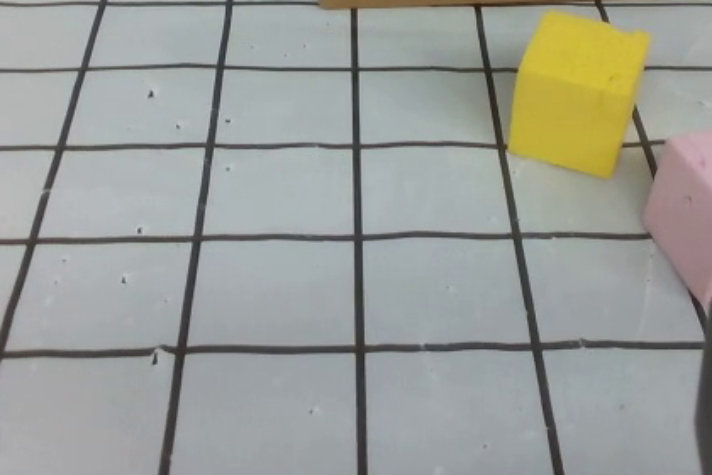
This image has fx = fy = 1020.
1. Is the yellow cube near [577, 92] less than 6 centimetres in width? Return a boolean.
True
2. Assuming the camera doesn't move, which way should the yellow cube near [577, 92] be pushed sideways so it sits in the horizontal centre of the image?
Left
